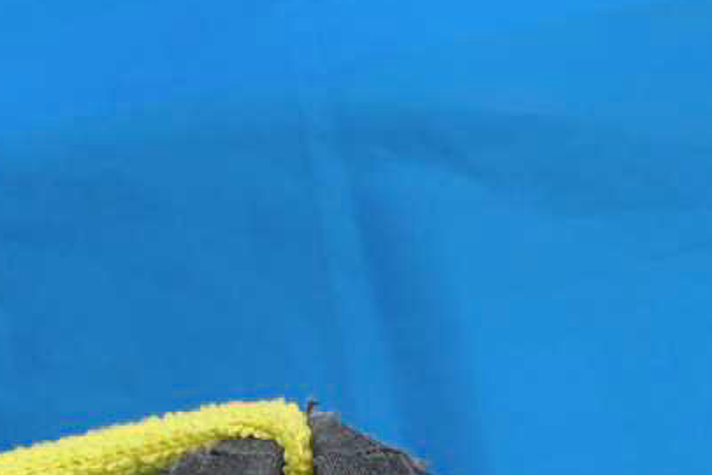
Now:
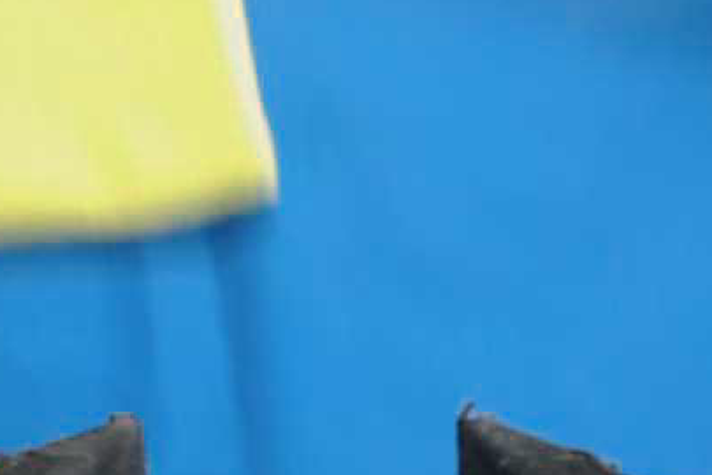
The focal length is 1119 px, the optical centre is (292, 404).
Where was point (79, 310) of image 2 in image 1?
out of view
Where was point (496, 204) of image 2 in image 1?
out of view
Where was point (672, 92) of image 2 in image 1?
out of view
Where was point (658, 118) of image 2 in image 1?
out of view
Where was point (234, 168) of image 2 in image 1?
out of view
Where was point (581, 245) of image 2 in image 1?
out of view
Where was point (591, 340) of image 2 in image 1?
out of view
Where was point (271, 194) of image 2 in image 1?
out of view
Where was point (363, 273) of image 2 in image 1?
out of view
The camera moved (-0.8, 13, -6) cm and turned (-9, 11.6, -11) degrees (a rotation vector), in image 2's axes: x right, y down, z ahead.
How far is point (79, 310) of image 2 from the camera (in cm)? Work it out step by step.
In image 1: out of view, so can't triangulate
Depth by eye ≈ 29.0 cm
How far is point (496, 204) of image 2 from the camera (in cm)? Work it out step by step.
In image 1: out of view, so can't triangulate
Depth by eye ≈ 31.3 cm
